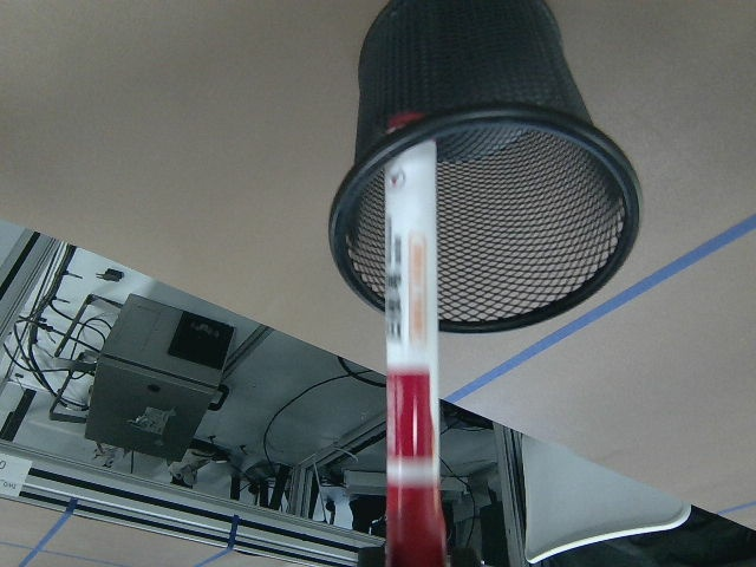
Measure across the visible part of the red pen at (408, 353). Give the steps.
True size ≈ 1.2 cm
Endpoints: (387, 353), (438, 353)
Size in pixels = 438 - 387 = 51 px
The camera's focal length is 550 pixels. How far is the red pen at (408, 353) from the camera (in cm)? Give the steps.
Depth = focal length · true size / size in pixels = 550 · 1.2 / 51 = 12.9 cm
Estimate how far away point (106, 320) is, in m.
1.614
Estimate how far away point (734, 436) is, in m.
0.478
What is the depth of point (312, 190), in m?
0.286
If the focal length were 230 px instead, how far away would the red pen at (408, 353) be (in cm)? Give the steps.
Depth = focal length · true size / size in pixels = 230 · 1.2 / 51 = 5.4 cm
